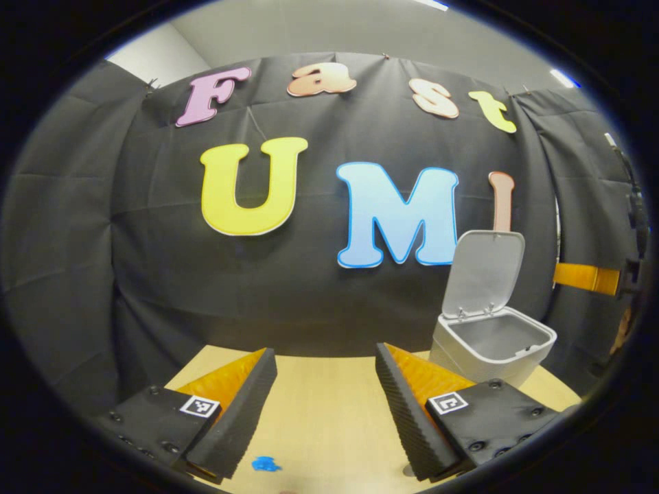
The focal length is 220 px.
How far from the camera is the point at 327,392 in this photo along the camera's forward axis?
1.536 ft

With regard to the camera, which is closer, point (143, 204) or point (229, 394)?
point (229, 394)

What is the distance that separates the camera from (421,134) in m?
0.579

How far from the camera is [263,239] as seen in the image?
62.3cm

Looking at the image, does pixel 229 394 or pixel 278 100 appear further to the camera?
pixel 278 100

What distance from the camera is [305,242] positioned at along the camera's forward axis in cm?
62.1

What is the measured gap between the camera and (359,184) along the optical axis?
59.2cm

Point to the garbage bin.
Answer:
(495, 346)

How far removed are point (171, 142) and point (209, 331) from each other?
0.847 m

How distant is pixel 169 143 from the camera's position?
61.3cm

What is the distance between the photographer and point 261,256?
0.626m

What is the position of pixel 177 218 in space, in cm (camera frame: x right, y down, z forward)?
(-52.7, -11.7, 62.7)

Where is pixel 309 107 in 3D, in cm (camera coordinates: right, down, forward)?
(-6.1, -52.6, 58.9)

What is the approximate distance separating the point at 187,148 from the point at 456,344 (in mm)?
1015

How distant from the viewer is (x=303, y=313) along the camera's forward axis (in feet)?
2.074

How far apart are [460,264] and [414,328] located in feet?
1.175

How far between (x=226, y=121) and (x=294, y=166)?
36.6 centimetres
